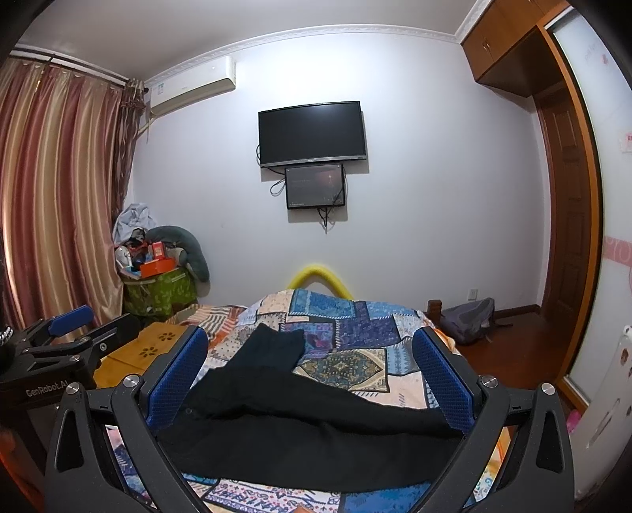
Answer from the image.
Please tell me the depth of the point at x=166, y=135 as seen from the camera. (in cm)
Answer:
That's 169.0cm.
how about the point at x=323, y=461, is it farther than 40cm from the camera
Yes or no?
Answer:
no
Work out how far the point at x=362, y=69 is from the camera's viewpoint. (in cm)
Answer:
I'd say 138.3cm.
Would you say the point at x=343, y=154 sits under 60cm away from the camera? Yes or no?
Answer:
no
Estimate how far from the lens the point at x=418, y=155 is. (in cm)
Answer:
It's 149.0cm away.
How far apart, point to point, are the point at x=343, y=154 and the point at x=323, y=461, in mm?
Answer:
1605mm
